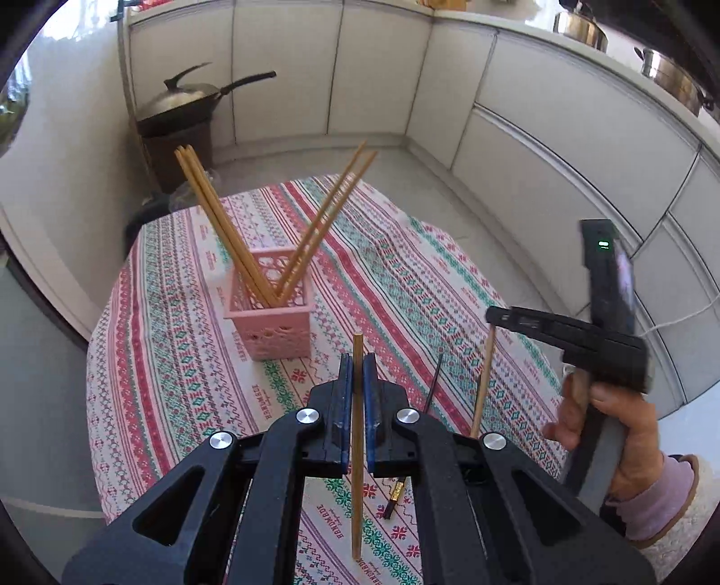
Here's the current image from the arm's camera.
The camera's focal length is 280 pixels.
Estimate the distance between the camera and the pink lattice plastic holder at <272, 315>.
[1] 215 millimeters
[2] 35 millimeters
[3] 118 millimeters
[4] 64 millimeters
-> 1
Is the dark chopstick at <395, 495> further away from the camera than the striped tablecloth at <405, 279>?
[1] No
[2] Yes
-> 1
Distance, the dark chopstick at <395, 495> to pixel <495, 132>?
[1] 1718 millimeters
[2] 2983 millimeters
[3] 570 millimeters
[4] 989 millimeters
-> 4
